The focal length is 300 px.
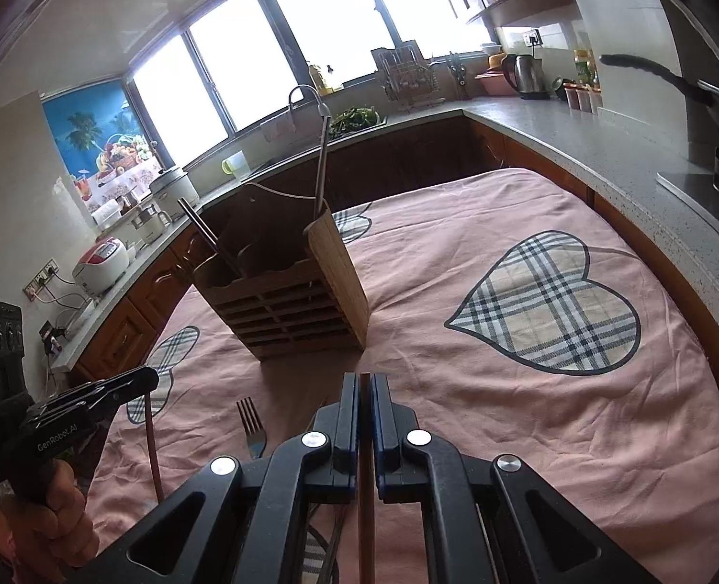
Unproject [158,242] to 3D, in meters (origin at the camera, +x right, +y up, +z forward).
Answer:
(-1.025, 0.264, 1.236)

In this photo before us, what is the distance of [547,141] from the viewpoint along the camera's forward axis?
0.453 meters

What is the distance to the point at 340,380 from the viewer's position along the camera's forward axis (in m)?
0.280

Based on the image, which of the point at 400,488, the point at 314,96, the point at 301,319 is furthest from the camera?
the point at 314,96

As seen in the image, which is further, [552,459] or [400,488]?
[552,459]

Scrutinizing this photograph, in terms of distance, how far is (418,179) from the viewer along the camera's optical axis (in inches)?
50.46

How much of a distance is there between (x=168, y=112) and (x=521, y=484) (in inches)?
108.95

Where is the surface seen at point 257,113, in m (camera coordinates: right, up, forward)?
(-0.738, 1.306, 1.774)

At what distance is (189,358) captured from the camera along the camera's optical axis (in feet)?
1.315

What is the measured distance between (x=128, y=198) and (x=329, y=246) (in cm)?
202.5

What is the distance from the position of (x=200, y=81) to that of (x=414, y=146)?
1.776 meters

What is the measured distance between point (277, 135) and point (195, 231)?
0.822 meters

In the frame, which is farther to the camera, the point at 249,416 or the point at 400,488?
the point at 249,416

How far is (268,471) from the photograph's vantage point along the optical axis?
5.8cm

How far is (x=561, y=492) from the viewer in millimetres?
120

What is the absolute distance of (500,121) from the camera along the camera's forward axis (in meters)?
0.681

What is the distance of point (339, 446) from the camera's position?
0.071 metres

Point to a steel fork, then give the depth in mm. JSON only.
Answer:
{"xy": [252, 427], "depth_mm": 266}
